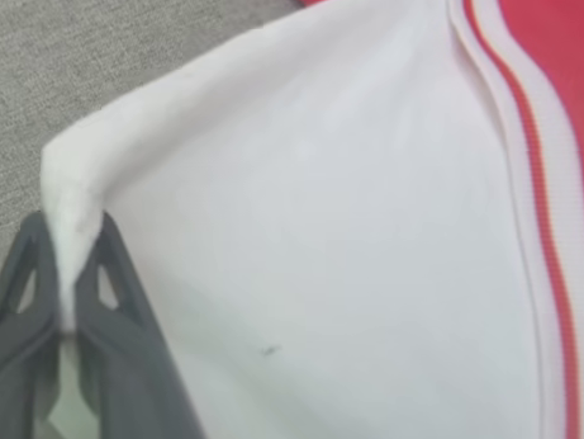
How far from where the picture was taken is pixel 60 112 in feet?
0.60

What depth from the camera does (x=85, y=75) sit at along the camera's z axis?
0.19m

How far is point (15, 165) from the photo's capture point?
171 mm

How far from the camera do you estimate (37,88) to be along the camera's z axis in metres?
0.18
